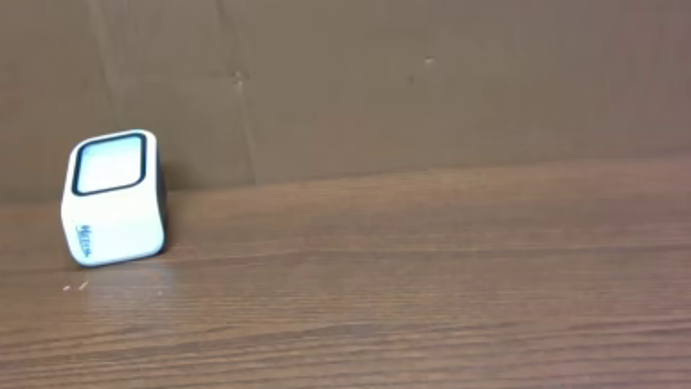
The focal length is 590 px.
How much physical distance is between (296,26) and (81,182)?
0.835 feet

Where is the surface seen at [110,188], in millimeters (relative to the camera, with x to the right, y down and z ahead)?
(-215, -6, 509)

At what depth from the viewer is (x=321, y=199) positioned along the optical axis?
59.0cm

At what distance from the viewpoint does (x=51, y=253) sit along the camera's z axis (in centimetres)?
54.9

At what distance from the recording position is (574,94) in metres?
0.578

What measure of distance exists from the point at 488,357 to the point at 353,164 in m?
0.301

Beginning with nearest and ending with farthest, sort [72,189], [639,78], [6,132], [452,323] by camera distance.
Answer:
[452,323], [72,189], [639,78], [6,132]

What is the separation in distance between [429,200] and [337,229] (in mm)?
94

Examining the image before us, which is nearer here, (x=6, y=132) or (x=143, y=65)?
(x=143, y=65)

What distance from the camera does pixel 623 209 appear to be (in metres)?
0.511

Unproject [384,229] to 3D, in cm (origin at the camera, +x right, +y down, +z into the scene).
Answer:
(3.2, 3.1, 52.3)

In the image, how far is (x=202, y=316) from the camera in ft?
1.415

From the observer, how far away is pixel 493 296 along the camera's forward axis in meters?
0.423

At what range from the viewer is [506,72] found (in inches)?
22.61

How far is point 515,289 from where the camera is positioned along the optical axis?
427mm

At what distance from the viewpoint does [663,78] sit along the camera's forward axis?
567 mm

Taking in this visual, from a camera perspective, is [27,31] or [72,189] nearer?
[72,189]

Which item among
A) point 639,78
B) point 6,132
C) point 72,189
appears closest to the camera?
point 72,189

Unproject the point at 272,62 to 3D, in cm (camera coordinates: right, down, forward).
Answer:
(-7.5, -13.3, 58.7)

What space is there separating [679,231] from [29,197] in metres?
0.680

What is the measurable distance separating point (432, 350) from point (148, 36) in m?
0.422

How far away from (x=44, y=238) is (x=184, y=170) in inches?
6.70

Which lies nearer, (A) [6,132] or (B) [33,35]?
(B) [33,35]
